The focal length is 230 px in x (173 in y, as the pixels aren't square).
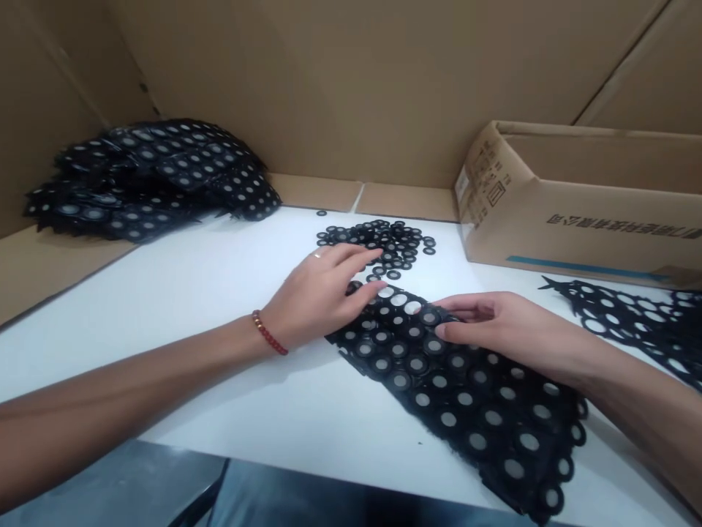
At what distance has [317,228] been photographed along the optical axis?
382mm

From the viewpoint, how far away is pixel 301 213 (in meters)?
0.421

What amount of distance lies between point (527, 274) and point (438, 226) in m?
0.161

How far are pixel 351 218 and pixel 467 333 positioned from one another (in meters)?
0.305

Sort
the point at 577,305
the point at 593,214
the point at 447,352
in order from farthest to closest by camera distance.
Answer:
the point at 577,305 > the point at 593,214 > the point at 447,352

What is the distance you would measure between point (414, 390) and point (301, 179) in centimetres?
54.0

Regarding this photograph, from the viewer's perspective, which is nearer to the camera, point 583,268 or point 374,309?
point 374,309

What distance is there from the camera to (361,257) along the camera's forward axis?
0.221 meters

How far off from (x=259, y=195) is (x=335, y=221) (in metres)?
0.133

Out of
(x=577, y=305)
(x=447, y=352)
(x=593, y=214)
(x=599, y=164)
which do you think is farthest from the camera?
(x=599, y=164)

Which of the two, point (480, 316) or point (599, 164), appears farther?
point (599, 164)

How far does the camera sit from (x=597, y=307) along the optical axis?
26.8 centimetres

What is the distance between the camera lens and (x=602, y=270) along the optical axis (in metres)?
0.293

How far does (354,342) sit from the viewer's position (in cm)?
22.8

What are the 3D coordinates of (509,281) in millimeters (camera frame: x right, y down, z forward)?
(210, 32, 301)

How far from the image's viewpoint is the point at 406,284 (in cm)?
28.9

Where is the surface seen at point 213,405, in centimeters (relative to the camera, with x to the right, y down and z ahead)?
(-10.8, 14.8, 18.5)

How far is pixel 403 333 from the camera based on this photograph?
221mm

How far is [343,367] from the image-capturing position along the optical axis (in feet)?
0.690

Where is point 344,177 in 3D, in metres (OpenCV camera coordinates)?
(-0.014, -0.258, 0.520)

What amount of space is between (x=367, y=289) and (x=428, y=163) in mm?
456

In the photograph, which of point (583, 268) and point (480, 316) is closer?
point (480, 316)

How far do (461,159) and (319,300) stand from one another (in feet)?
1.724
